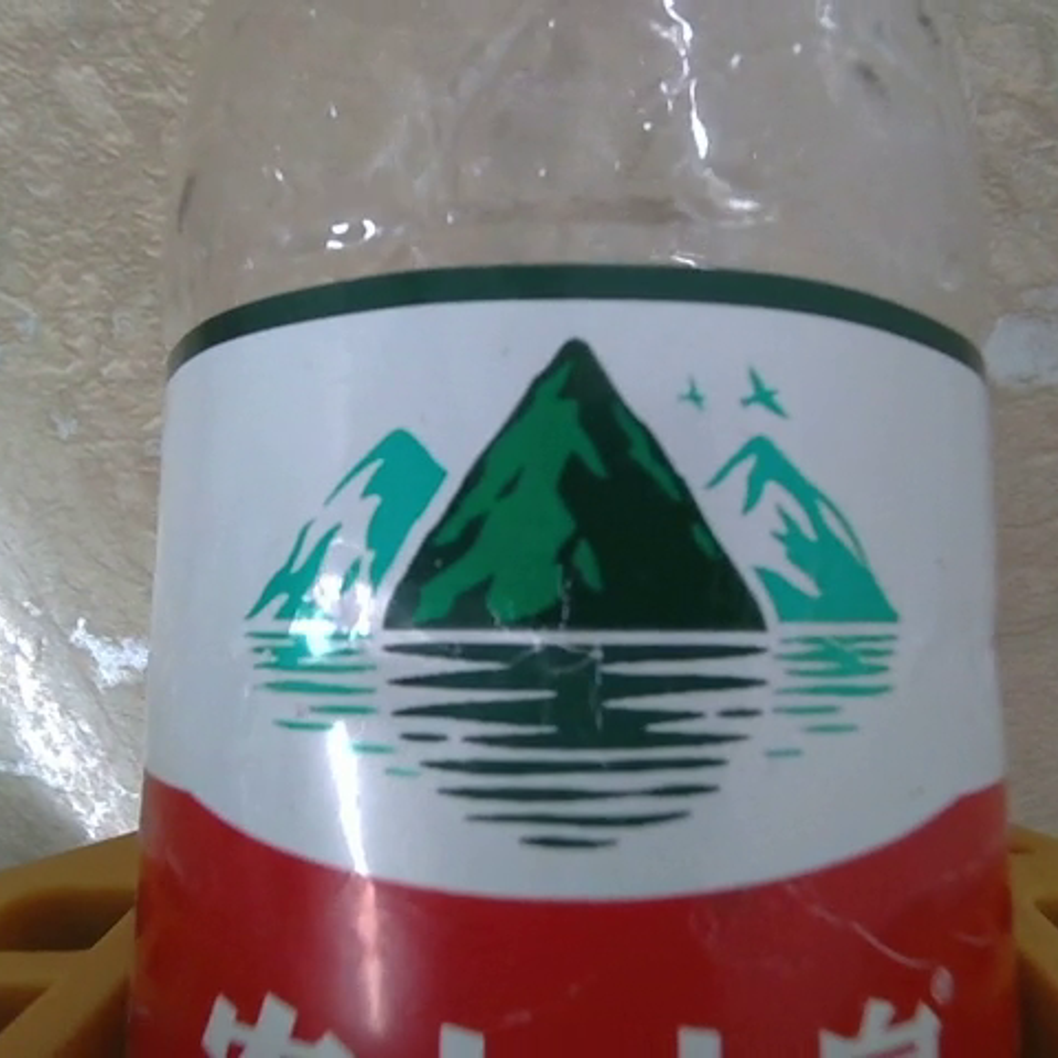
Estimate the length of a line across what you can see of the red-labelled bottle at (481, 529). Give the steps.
Actual size ≈ 6.0 cm
Endpoints: (162, 529), (990, 529)
Apparent size = 990 - 162 = 828 px
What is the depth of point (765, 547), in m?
0.051
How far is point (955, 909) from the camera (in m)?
0.054
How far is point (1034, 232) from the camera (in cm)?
10.0
